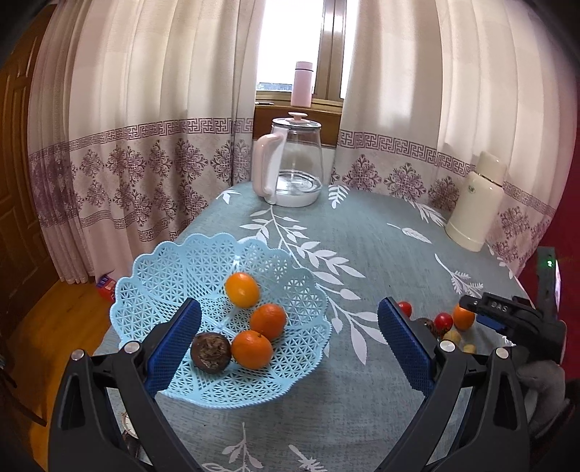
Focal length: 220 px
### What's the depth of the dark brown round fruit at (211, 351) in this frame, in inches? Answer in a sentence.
The dark brown round fruit at (211, 351) has a depth from the camera of 6.9 inches.

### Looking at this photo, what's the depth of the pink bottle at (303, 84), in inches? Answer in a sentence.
From the viewpoint of this photo, the pink bottle at (303, 84) is 22.5 inches away.

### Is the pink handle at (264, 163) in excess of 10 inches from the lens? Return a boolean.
true

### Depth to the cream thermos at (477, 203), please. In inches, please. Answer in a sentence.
The cream thermos at (477, 203) sits 15.1 inches from the camera.

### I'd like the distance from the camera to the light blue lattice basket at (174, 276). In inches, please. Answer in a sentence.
The light blue lattice basket at (174, 276) lies at roughly 9.7 inches from the camera.

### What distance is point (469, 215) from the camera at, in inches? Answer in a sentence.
From where the picture was taken, point (469, 215) is about 16.1 inches away.

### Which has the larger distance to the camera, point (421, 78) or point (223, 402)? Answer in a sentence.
Between point (421, 78) and point (223, 402), the object deeper in the scene is point (421, 78).

